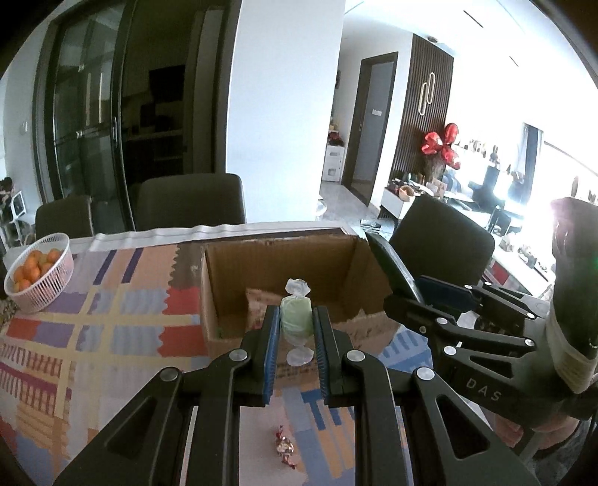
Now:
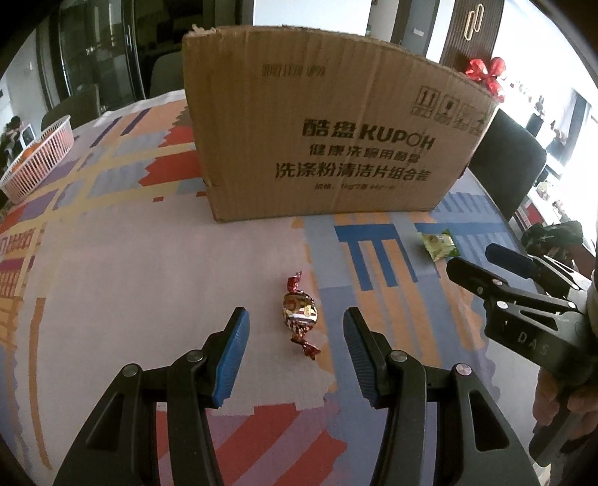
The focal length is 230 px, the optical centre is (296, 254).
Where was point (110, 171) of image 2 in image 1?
[125, 328]
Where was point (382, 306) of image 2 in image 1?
[332, 437]
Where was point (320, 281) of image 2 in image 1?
[294, 428]
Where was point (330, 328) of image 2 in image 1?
[302, 452]
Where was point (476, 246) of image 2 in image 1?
hidden
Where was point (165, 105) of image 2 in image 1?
[155, 247]
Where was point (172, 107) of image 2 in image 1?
[163, 255]
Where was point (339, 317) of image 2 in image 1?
[307, 446]
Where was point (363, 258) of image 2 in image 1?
[319, 411]
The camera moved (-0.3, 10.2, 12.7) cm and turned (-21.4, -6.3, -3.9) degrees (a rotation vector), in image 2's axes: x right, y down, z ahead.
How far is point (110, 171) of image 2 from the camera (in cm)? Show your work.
Same point in image 1: (125, 328)
Lens distortion: too large to triangulate
Estimated depth ≈ 22.8 cm
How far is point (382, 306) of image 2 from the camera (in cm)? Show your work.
Same point in image 1: (332, 437)
Lens distortion: too large to triangulate
Estimated depth ≈ 15.9 cm
